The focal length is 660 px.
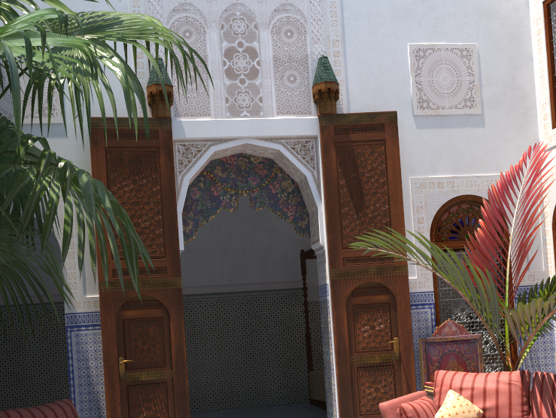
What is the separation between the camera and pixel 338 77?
5159 millimetres

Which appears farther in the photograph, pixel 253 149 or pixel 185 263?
pixel 185 263

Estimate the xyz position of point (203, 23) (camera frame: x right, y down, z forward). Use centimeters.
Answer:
(-55, -132, 502)

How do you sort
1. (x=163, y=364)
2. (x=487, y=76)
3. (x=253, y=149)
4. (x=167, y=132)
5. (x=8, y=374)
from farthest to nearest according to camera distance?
(x=8, y=374) → (x=487, y=76) → (x=253, y=149) → (x=167, y=132) → (x=163, y=364)

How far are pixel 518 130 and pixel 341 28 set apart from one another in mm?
1575

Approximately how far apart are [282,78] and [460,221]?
173 cm

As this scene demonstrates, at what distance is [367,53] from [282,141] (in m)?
0.95

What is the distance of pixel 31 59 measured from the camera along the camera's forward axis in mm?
2641

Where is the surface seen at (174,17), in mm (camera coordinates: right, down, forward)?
(-755, -1360, 4982)

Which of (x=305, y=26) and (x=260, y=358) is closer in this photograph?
(x=305, y=26)

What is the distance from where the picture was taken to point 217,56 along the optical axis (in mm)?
4997

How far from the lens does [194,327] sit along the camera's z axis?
7.32 meters

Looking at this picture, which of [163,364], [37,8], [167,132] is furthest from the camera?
[167,132]

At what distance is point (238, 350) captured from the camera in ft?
24.2

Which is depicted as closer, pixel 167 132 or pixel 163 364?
pixel 163 364

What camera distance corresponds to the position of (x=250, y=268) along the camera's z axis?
7.57m

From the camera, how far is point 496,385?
3715mm

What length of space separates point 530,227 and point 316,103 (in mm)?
1814

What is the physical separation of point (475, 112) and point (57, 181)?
3.25 metres

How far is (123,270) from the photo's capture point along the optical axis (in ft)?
14.7

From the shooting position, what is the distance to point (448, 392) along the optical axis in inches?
145

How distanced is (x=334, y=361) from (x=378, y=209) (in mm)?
1152

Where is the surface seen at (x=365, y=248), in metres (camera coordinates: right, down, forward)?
(0.60, 0.27, 4.56)
